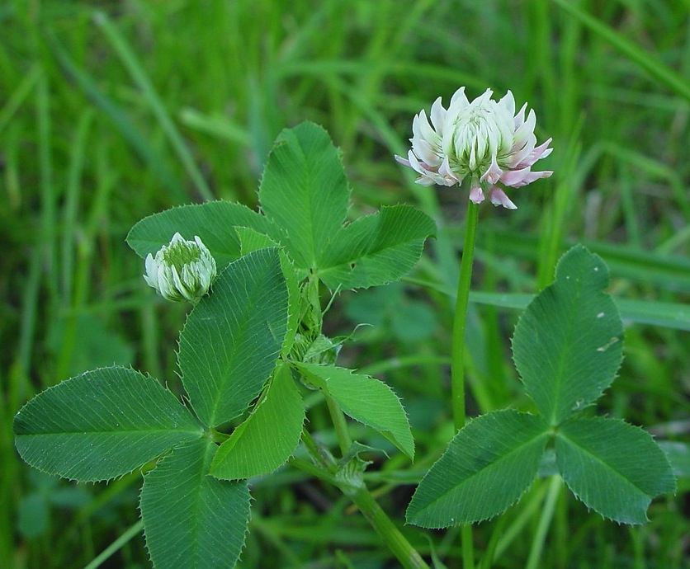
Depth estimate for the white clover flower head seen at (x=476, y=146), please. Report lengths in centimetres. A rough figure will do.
Seen from the camera, the white clover flower head seen at (x=476, y=146) lies at a depth of 19 cm.

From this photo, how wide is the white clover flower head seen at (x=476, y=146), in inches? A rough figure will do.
The breadth of the white clover flower head seen at (x=476, y=146) is about 1 in.

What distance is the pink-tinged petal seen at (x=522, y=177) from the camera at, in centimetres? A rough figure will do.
The distance from the camera to the pink-tinged petal seen at (x=522, y=177) is 18 cm.

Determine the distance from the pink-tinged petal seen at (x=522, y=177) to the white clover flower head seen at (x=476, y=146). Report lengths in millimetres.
The segment joining the pink-tinged petal seen at (x=522, y=177) and the white clover flower head seen at (x=476, y=146) has a length of 9 mm.

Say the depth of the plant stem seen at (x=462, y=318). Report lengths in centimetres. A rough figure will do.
Seen from the camera, the plant stem seen at (x=462, y=318) lies at a depth of 19 cm.

